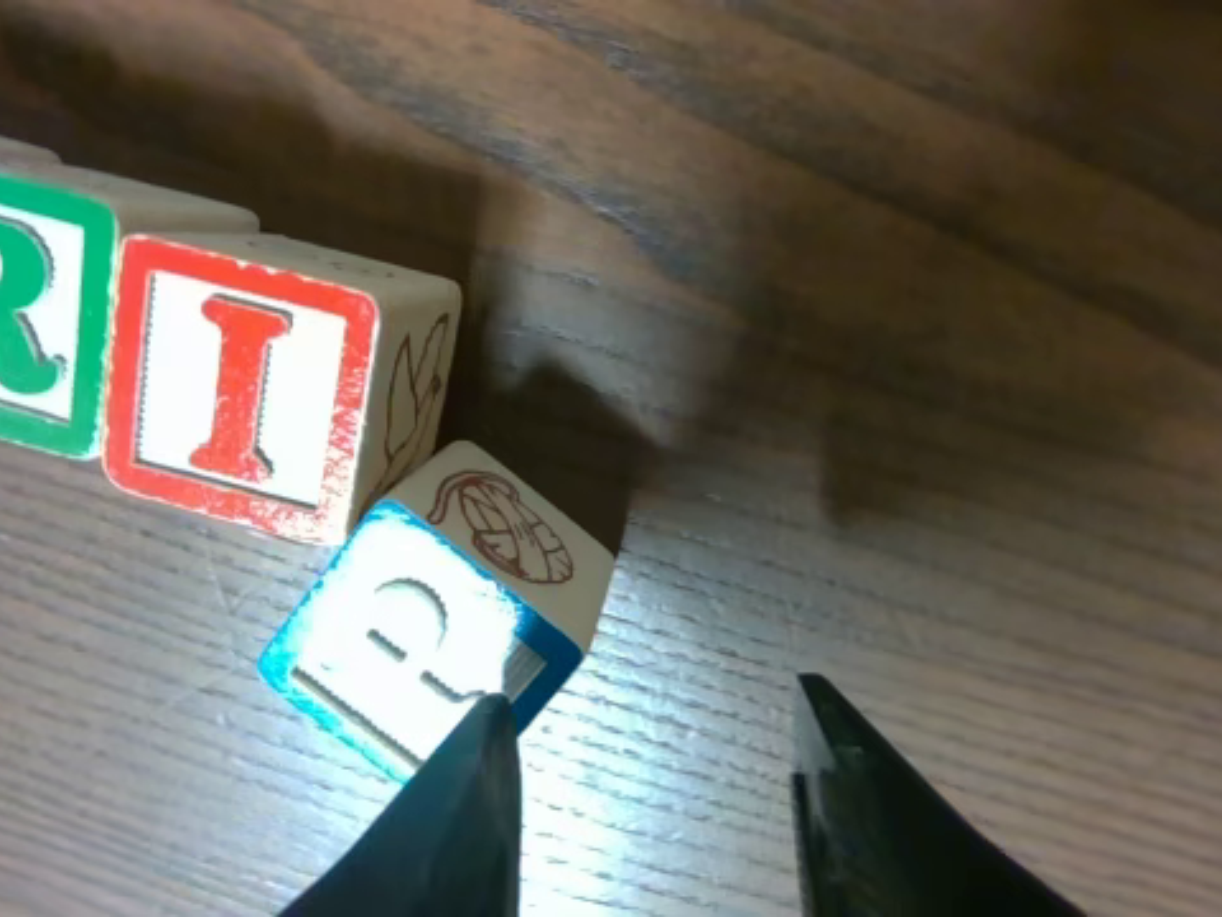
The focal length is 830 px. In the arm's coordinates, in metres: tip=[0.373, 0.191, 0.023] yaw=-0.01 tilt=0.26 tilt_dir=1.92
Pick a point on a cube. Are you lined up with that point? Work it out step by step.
Cube: pixel (444, 620)
Where the gripper would land: (650, 646)
Offset right in the image ≈ -0.022 m
Offset up in the image ≈ 0.015 m
Image right, in the arm's axes = (cos(yaw), sin(yaw)) = (cos(-0.01), sin(-0.01)) = (1.000, -0.010)
Image up, in the arm's axes = (-sin(yaw), cos(yaw)) = (0.010, 1.000)
Move = offset right · image right + offset up · image up = -0.022 · (1.000, -0.010) + 0.015 · (0.010, 1.000) = (-0.022, 0.015) m
Target = tip + move = (0.373, 0.191) + (-0.022, 0.015) = (0.351, 0.206) m
Distance to move = √((-0.022)² + 0.015²) = 0.027 m
Lined up (within 0.02 m)? 0.027 ≥ 0.02, so no
